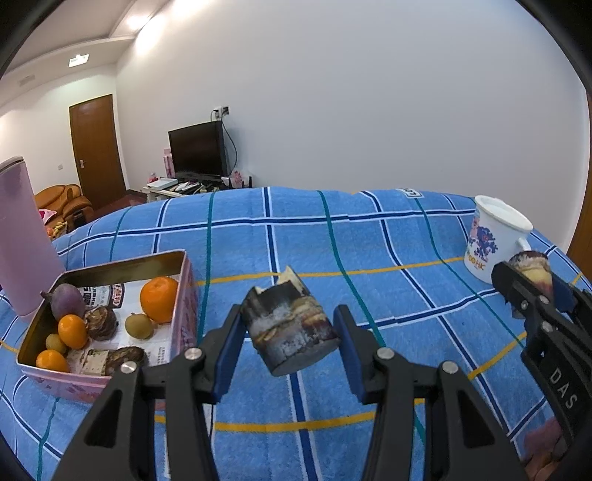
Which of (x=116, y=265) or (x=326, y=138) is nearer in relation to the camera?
(x=116, y=265)

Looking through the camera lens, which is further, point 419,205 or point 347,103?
point 347,103

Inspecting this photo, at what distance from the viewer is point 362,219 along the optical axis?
28.8 centimetres

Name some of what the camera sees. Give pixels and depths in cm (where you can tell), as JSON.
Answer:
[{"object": "pink tin box", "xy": [185, 296], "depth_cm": 17.6}, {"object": "purple fruit", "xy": [67, 305]}, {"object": "blue checked cloth", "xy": [370, 241], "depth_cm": 28.2}]

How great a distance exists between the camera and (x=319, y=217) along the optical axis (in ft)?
0.95

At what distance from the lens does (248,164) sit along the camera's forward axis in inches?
61.71

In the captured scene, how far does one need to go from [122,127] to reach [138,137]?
0.88 meters

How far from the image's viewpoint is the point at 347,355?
0.09 metres

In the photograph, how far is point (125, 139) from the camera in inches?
104.68

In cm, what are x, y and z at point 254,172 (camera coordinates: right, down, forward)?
(-26.3, -59.0, 157.7)

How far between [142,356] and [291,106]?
4.685 feet

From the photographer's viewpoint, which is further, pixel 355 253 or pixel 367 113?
pixel 367 113

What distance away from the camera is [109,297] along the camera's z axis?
207mm

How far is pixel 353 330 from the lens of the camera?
0.302ft

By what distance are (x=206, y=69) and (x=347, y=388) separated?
83.54 inches

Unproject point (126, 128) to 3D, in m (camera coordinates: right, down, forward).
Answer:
(-2.611, -1.999, 2.493)

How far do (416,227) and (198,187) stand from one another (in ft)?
5.50

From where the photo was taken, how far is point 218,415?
120 millimetres
